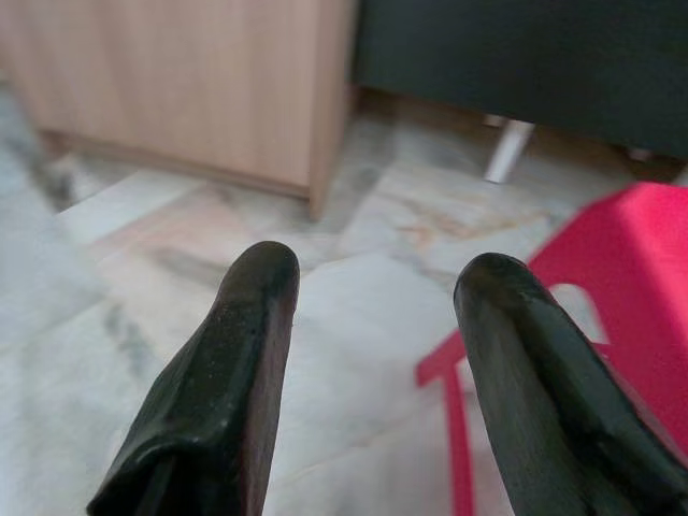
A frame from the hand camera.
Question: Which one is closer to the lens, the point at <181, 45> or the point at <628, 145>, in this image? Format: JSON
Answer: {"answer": "point at <181, 45>"}

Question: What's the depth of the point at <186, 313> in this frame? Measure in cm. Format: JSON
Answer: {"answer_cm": 74.9}

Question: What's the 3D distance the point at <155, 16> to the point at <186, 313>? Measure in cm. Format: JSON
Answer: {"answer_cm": 45.9}

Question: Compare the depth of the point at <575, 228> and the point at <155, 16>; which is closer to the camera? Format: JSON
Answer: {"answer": "point at <575, 228>"}

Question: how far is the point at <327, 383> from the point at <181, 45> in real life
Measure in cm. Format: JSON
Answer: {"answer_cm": 56.5}

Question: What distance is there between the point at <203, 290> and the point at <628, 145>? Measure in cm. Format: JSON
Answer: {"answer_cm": 84.5}

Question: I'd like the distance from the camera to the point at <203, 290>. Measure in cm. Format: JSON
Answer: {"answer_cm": 77.9}

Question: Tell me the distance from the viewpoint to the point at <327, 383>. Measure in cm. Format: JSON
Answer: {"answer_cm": 69.9}

